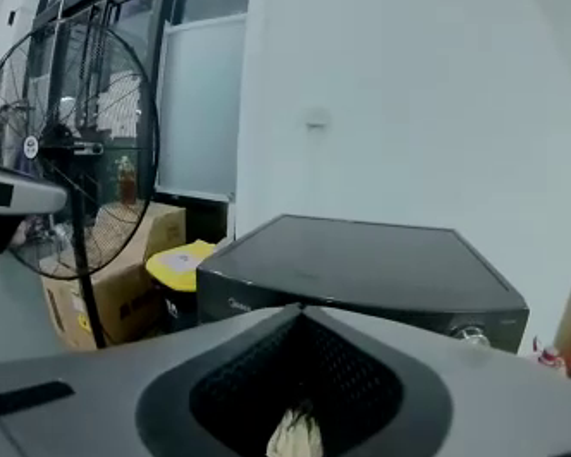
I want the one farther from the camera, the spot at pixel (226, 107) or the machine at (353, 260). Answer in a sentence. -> That's the spot at pixel (226, 107).
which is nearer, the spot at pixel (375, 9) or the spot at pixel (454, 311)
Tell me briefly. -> The spot at pixel (454, 311), I think.
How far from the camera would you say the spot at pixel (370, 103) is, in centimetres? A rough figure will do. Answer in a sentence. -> That's 99 cm.
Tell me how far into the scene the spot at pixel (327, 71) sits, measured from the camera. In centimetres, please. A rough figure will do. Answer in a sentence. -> I'd say 100 cm.
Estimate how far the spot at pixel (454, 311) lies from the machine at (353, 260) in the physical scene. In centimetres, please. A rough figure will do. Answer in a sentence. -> My estimate is 24 cm.
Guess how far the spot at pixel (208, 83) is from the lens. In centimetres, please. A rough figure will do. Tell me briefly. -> Roughly 157 cm.
